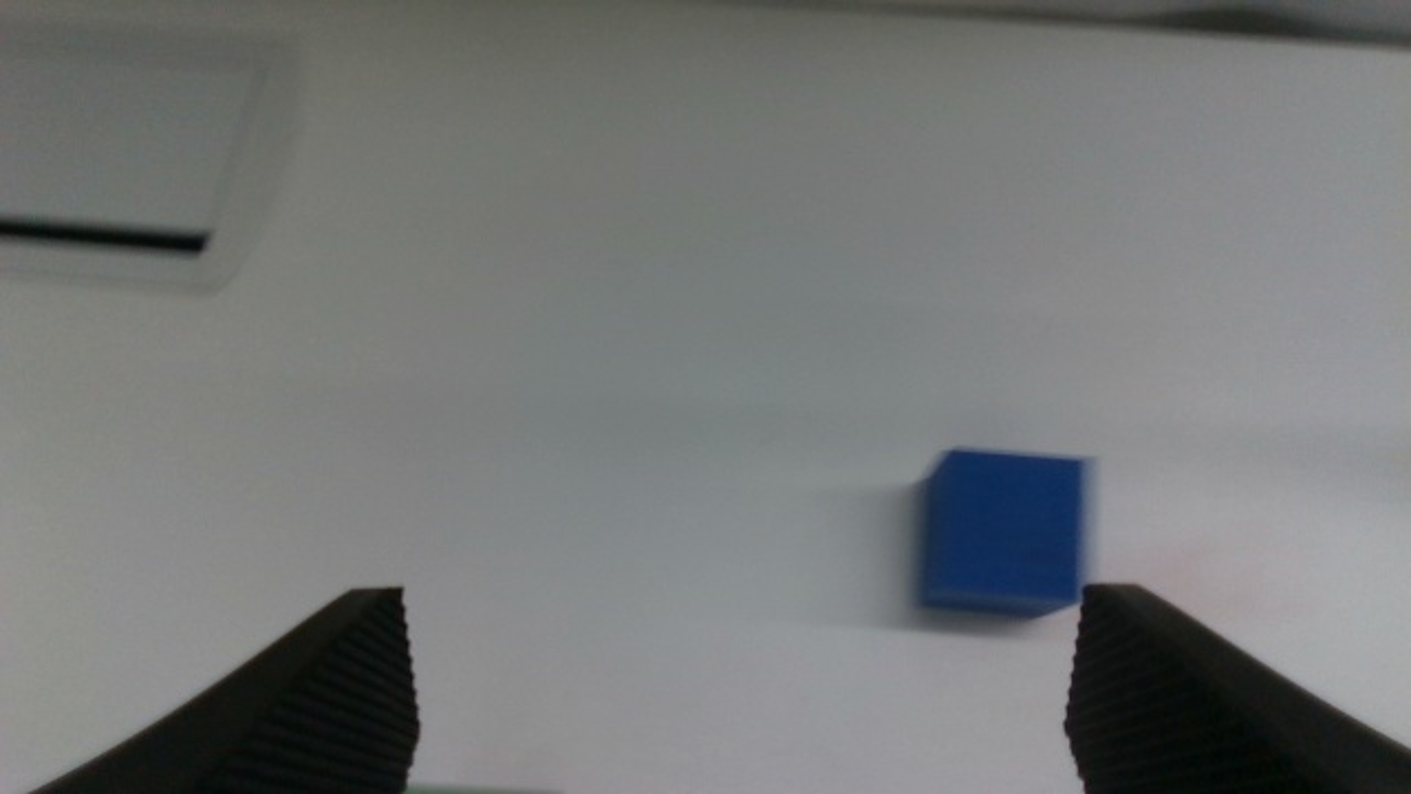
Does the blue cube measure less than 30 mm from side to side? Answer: No
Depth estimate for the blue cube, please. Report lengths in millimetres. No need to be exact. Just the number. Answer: 350
